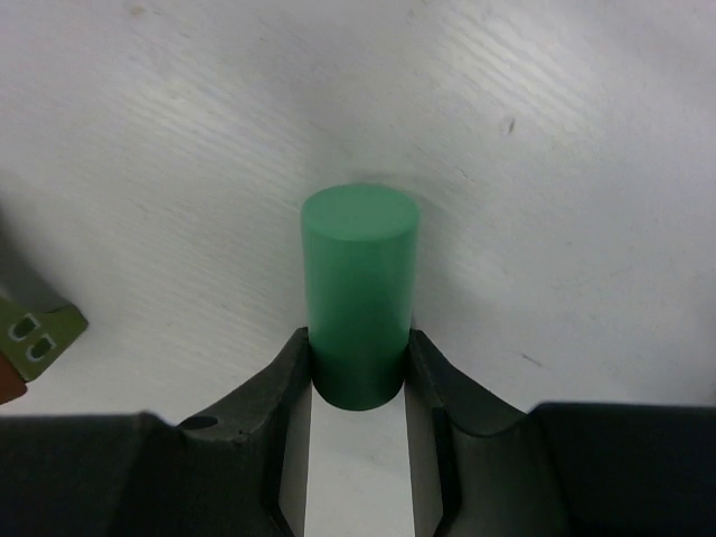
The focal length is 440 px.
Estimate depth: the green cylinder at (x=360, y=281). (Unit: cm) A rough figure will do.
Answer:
10 centimeters
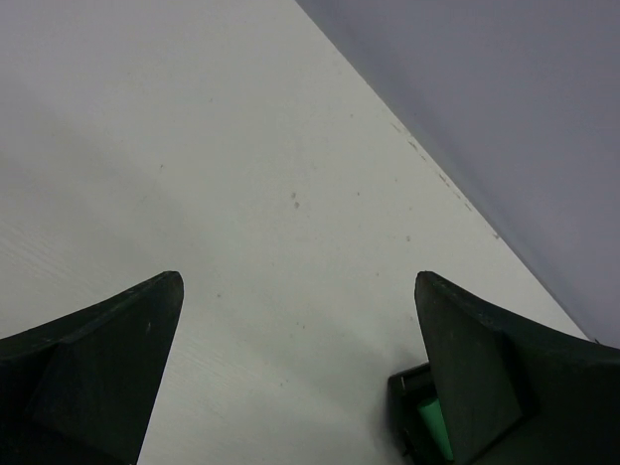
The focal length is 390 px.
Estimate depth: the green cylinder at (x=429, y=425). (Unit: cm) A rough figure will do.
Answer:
39 centimeters
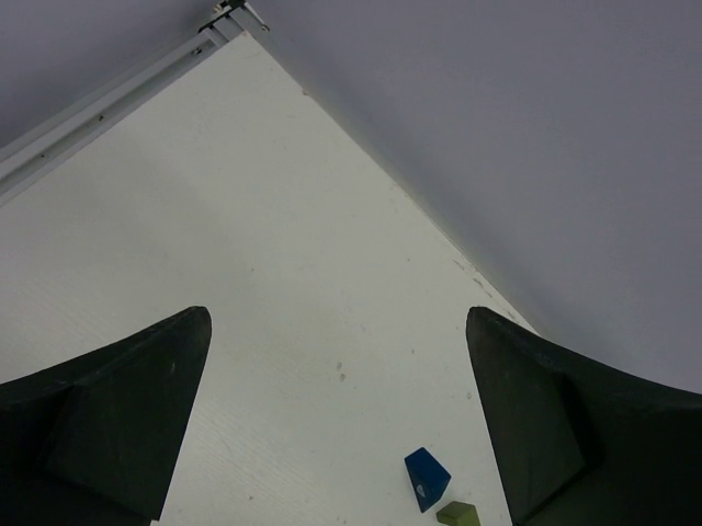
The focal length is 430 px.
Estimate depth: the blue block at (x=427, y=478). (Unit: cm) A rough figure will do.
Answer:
42 centimeters
